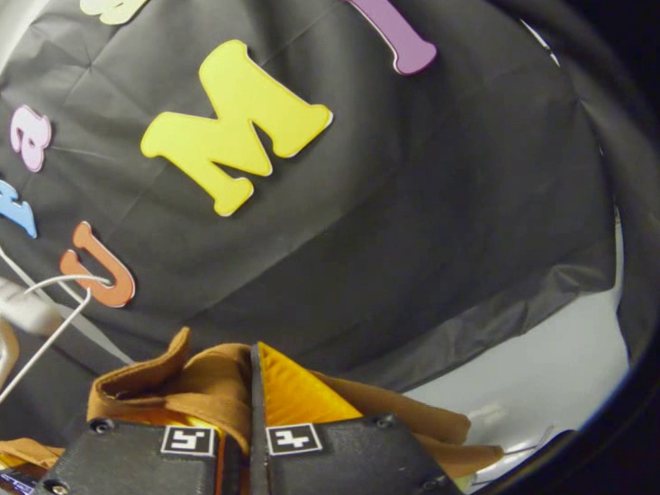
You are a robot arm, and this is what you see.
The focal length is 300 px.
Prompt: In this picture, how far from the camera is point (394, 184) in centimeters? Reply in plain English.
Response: Estimated at 64.2cm.

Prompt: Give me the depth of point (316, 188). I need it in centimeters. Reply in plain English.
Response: Roughly 61.5cm from the viewpoint.

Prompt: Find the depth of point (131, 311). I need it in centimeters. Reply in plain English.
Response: Looks like 74.2cm.

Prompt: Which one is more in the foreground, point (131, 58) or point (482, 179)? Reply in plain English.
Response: It looks like point (131, 58) is nearer.

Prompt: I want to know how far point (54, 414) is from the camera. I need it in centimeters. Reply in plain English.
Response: It's roughly 52.4cm from the lens.

